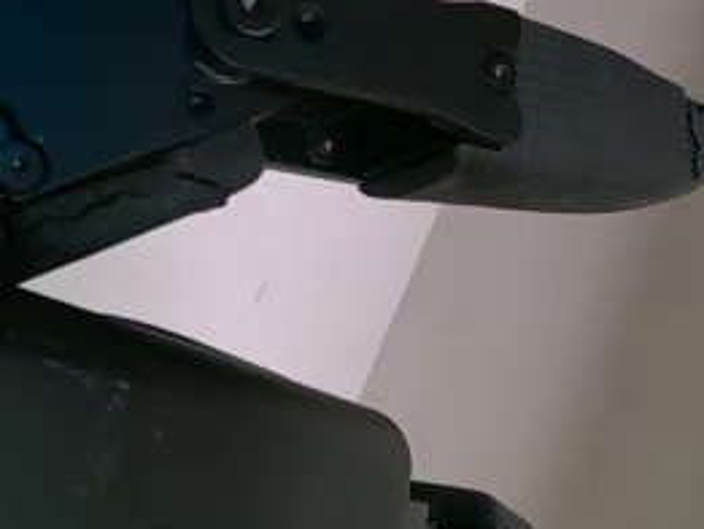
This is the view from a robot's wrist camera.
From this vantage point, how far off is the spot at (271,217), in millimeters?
540 mm
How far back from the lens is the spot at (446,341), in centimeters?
91.0 cm
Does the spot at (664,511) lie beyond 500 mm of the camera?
yep
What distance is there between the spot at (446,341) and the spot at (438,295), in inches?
1.5 in
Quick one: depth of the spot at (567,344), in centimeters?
94.8 cm
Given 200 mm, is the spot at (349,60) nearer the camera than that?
yep
